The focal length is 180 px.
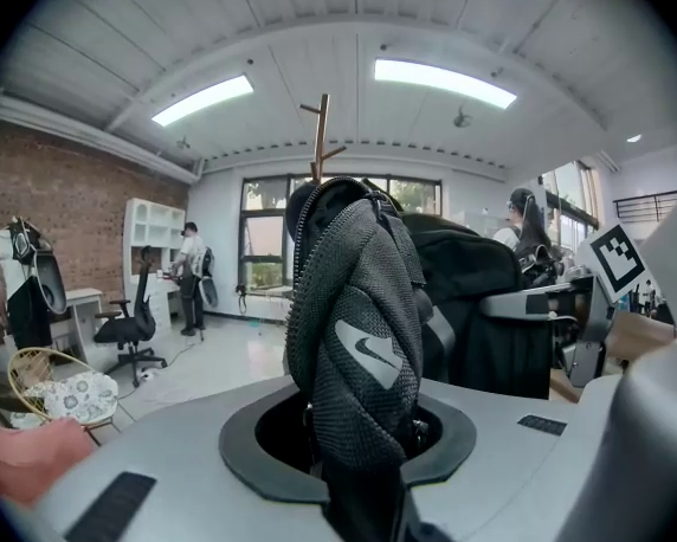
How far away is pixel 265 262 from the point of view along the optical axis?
2961 mm

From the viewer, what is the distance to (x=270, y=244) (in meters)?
2.959

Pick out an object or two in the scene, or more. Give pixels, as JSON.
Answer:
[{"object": "grey mesh shoulder strap", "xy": [354, 335]}]

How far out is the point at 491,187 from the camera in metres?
2.352

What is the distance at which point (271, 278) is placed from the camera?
2.960 m

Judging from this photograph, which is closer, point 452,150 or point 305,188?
point 305,188

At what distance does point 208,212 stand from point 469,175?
14.846ft

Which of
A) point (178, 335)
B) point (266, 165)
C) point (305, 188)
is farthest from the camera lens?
point (266, 165)

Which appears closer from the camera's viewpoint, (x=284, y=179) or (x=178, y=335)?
(x=178, y=335)

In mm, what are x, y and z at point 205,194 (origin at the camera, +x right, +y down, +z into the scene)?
(-2448, -1446, 2762)

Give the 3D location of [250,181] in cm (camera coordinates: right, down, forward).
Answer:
(-159.6, -164.6, 292.1)

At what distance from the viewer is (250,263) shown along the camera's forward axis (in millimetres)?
2985

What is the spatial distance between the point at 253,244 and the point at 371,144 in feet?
8.185

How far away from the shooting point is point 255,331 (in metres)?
2.330

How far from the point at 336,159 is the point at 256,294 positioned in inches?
98.73

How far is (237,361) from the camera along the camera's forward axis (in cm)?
159.5

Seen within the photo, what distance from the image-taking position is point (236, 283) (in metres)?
2.859

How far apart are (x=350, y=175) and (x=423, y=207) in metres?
1.317
